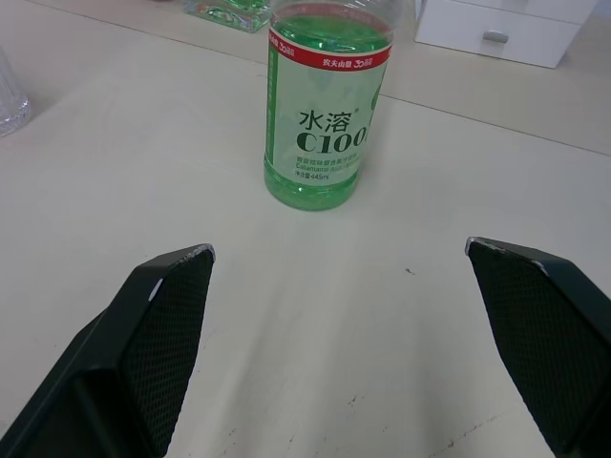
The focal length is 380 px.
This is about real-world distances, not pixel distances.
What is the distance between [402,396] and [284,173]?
134mm

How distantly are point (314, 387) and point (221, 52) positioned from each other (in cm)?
34.1

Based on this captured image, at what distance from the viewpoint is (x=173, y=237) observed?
21.9 cm

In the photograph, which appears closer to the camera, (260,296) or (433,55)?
(260,296)

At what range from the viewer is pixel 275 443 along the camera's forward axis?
15.4cm

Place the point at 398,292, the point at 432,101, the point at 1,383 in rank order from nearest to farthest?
the point at 1,383 → the point at 398,292 → the point at 432,101

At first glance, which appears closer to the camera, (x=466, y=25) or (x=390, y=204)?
(x=390, y=204)

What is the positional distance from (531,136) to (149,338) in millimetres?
365

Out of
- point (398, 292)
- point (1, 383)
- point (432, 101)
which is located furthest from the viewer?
point (432, 101)

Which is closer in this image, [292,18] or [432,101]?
[292,18]

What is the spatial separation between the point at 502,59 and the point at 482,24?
0.057 m

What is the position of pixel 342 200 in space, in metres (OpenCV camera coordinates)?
(0.023, -0.017, 0.240)

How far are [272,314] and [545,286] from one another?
5.57 inches

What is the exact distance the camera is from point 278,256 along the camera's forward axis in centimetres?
21.8

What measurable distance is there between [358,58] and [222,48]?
0.871ft

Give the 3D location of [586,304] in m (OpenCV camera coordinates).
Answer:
(0.048, 0.013, 0.063)

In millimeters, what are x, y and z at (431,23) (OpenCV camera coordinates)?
(138, -225, 405)

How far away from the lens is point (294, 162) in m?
0.212

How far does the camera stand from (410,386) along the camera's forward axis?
17.4 centimetres

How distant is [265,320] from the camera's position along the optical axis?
190 millimetres

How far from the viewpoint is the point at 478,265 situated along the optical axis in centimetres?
9.7

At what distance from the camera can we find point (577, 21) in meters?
0.377

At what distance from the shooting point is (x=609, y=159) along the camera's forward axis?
1.032 ft
